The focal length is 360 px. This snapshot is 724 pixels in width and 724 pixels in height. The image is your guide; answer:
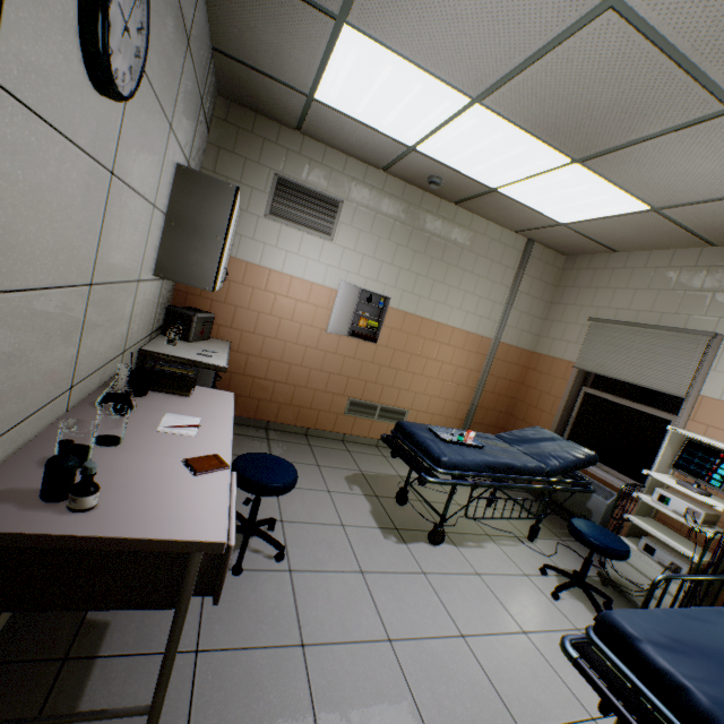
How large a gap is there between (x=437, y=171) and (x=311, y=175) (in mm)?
1346

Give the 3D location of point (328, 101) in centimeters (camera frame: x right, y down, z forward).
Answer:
(-28, -220, 305)

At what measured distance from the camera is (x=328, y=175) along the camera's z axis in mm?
4008

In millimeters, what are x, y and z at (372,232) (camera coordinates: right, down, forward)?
(128, -1537, 4297)

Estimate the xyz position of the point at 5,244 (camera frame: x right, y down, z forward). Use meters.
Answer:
(-0.96, -0.32, 0.98)

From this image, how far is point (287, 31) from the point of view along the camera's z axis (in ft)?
7.76

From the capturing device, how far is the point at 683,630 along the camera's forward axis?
4.87 feet

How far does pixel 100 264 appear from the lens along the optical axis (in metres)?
1.66

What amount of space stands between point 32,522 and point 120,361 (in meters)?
1.59

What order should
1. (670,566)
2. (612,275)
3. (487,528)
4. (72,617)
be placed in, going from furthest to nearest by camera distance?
(612,275), (487,528), (670,566), (72,617)

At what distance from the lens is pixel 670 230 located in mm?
3508

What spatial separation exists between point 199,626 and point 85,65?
2.31m

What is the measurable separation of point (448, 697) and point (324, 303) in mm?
3553

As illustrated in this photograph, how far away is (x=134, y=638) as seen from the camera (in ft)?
5.34

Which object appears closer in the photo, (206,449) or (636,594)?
(206,449)

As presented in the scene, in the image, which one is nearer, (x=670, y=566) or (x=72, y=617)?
(x=72, y=617)

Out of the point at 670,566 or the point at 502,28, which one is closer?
the point at 502,28

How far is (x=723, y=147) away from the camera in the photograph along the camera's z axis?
2240 millimetres

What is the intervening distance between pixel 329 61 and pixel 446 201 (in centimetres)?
233

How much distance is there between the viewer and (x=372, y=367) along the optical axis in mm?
4684

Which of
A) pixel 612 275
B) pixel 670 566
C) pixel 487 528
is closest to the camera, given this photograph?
pixel 670 566

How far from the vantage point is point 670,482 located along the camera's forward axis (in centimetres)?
290

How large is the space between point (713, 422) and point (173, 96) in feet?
16.2
